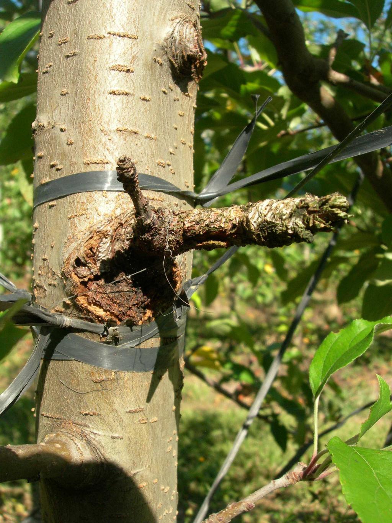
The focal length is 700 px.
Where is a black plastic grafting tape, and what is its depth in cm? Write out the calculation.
Position in the image: (100, 184)
Endpoints: (34, 189), (192, 191)
Apparent span = √((192 − 34)² + (191 − 189)²) = 158 px
Physical span ≈ 7.9 cm
Depth = focal length × physical span ÷ apparent span = 700 × 7.9 ÷ 158 = 35.0 cm
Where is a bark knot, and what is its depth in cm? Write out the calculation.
Position in the image: (185, 49)
Endpoints: (180, 16), (190, 78)
Apparent span = √((190 − 180)² + (78 − 16)²) = 63 px
Physical span ≈ 3.2 cm
Depth = focal length × physical span ÷ apparent span = 700 × 3.2 ÷ 63 = 35.6 cm
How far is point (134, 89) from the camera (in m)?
0.354
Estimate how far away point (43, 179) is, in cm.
36.2
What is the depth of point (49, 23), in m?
0.370
